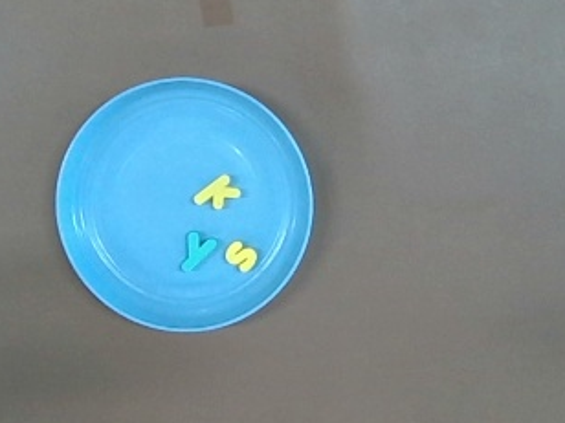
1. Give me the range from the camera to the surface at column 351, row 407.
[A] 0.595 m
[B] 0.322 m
A
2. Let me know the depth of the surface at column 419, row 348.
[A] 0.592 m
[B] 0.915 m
A
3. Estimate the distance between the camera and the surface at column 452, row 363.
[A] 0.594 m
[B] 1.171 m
A
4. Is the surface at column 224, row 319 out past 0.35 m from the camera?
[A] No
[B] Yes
B
